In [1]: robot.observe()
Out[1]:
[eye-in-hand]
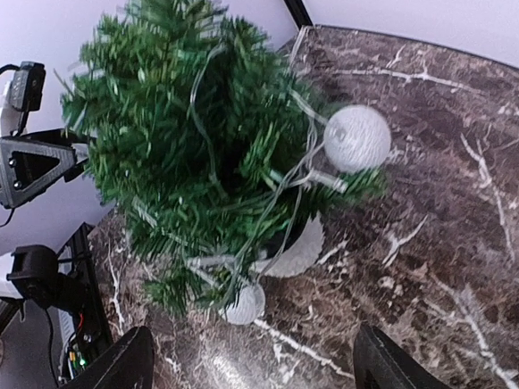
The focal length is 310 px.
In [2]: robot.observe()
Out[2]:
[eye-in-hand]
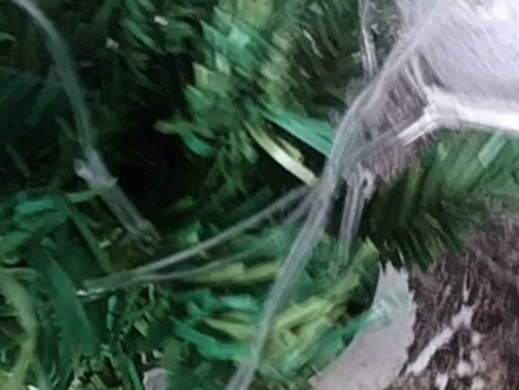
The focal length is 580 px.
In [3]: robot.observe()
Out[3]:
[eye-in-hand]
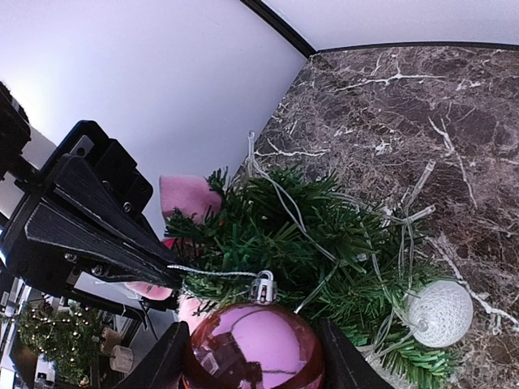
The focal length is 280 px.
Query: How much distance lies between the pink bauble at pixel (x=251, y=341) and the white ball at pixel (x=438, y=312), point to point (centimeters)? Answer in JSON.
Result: {"result_cm": 14.4}
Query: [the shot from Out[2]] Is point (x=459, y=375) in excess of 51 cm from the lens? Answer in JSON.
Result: {"result": false}
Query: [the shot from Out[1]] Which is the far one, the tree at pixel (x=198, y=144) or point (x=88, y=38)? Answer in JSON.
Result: {"result": "point (x=88, y=38)"}
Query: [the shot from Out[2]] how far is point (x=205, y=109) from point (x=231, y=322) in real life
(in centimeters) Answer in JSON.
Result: {"result_cm": 3.7}
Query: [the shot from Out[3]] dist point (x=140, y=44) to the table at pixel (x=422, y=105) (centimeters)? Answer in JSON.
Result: {"result_cm": 63.8}
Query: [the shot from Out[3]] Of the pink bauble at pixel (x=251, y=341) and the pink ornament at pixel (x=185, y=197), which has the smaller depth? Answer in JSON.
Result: {"result": "pink bauble"}
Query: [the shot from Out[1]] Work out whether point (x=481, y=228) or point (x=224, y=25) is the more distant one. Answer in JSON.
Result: {"result": "point (x=481, y=228)"}
